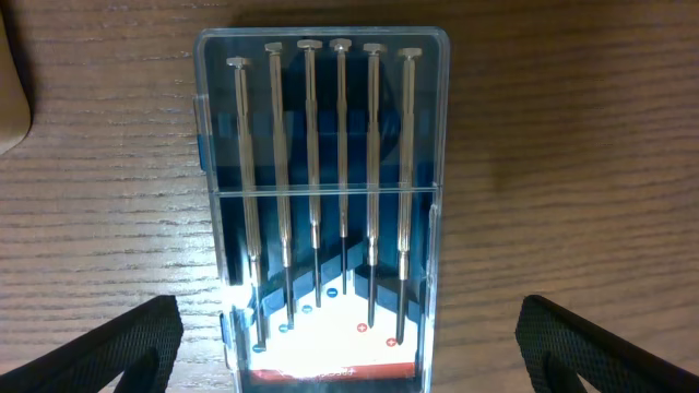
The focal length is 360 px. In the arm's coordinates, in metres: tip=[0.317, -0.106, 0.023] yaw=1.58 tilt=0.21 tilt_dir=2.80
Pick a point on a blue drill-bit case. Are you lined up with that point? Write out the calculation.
Blue drill-bit case: at (331, 354)
Where the gripper would land: (340, 277)
Error right in the image ≈ -0.003 m
Error up in the image ≈ -0.033 m
Image right, in the arm's axes = (cos(yaw), sin(yaw)) = (cos(1.58), sin(1.58)) = (-0.009, 1.000)
Image up, in the arm's axes = (-sin(yaw), cos(yaw)) = (-1.000, -0.009)
Move = error right × image right + error up × image up = -0.003 × (-0.009, 1.000) + (-0.033) × (-1.000, -0.009) = (0.033, -0.003) m
Target = tip + move = (0.317, -0.106) + (0.033, -0.003) = (0.350, -0.109) m
Distance to move = √(0.033² + (-0.003)²) = 0.033 m
Lined up (within 0.02 m)? 0.033 ≥ 0.02, so no
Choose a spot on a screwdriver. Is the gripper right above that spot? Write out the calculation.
Screwdriver: at (238, 61)
Where the gripper would land: (340, 277)
Error right in the image ≈ -0.029 m
Error up in the image ≈ 0.070 m
Image right, in the arm's axes = (cos(yaw), sin(yaw)) = (cos(1.58), sin(1.58)) = (-0.009, 1.000)
Image up, in the arm's axes = (-sin(yaw), cos(yaw)) = (-1.000, -0.009)
Move = error right × image right + error up × image up = -0.029 × (-0.009, 1.000) + 0.070 × (-1.000, -0.009) = (-0.070, -0.030) m
Target = tip + move = (0.317, -0.106) + (-0.070, -0.030) = (0.247, -0.136) m
Distance to move = √((-0.070)² + (-0.030)²) = 0.076 m
Lined up (within 0.02 m)? 0.076 ≥ 0.02, so no
